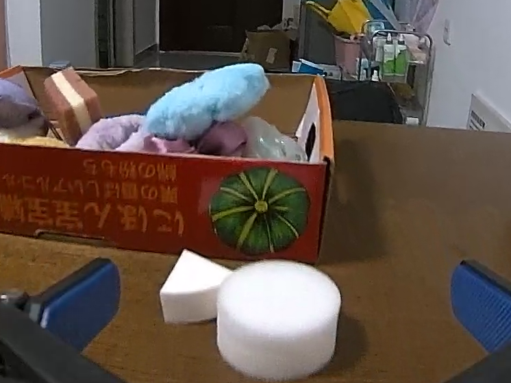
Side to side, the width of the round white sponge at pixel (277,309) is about 0.055 metres.
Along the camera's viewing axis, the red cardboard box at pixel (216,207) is 0.302 metres out.
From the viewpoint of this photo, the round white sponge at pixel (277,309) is 0.226 metres away.
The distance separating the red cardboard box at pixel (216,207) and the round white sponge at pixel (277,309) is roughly 0.093 metres.
